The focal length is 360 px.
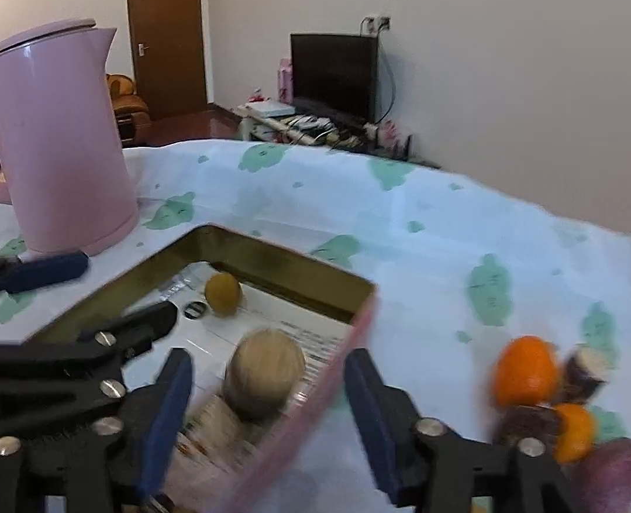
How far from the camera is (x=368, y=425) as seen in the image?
9.0 centimetres

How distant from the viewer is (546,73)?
36.84 inches

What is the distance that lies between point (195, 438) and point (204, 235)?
157 mm

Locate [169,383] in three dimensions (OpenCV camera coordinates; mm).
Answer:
(-40, 36, 91)

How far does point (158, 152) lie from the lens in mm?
397

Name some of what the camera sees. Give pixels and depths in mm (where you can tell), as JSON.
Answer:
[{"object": "tray", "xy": [286, 265], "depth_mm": 253}, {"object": "purple fruit", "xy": [613, 475]}]

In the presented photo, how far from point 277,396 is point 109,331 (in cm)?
8.3

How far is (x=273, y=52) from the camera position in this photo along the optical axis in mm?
2449

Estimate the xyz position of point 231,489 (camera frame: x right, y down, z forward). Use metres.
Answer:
(-0.029, 0.087, 0.111)

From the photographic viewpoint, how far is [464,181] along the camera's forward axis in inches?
12.76

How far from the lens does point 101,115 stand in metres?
0.274

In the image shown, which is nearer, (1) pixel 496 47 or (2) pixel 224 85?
(1) pixel 496 47

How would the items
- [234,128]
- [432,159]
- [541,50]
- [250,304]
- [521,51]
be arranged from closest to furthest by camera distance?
[250,304]
[541,50]
[521,51]
[432,159]
[234,128]

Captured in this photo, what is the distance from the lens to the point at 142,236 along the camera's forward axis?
0.331 m

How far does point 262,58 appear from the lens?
2616mm

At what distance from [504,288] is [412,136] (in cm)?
146.9

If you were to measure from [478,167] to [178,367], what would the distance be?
58.34 inches

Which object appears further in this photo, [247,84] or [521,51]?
[247,84]
